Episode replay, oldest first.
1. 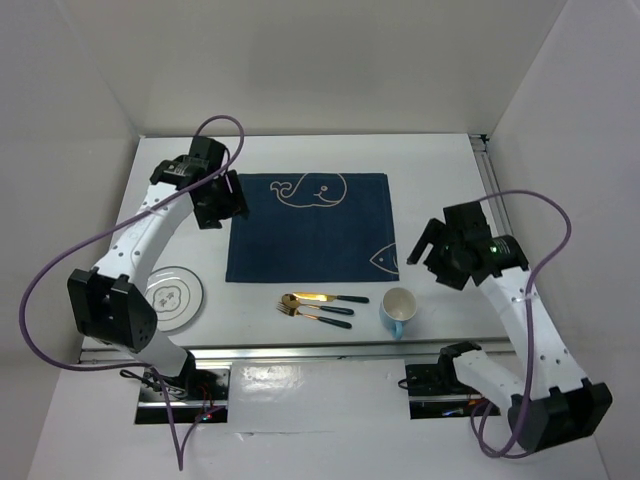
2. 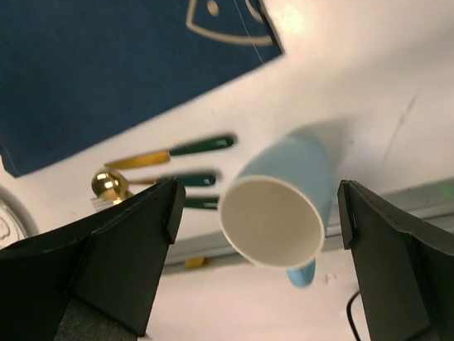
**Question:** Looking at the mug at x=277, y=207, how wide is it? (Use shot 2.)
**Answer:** 7.4 cm

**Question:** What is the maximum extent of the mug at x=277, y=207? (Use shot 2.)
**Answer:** 12.1 cm

